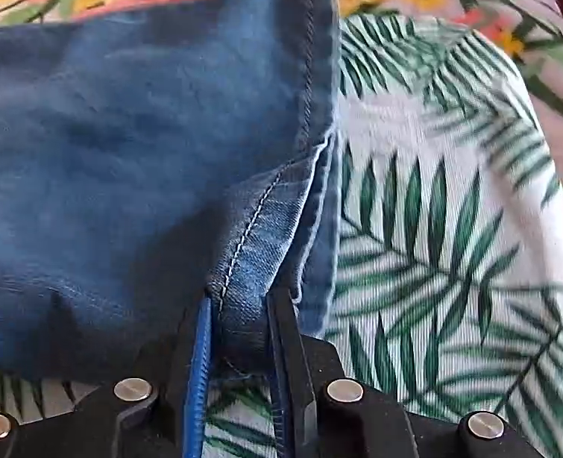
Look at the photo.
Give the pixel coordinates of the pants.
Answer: [63, 185]
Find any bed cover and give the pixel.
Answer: [451, 245]
